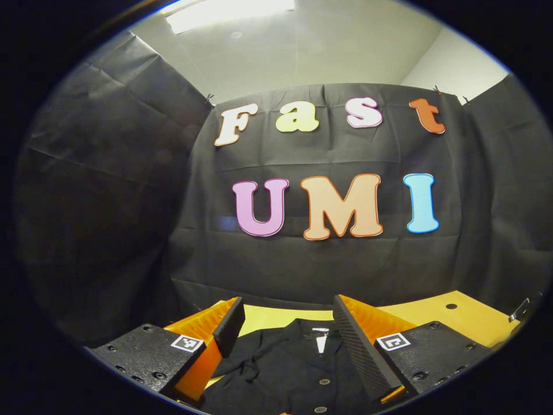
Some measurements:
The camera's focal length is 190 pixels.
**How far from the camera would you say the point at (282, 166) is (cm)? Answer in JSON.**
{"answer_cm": 83.7}

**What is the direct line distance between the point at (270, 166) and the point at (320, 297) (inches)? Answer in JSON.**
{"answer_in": 28.5}

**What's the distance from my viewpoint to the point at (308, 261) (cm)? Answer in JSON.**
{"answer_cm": 74.8}

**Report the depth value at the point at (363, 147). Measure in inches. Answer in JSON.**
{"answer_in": 27.5}

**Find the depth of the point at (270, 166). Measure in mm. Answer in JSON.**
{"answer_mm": 862}

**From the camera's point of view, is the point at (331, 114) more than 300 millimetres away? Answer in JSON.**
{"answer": true}

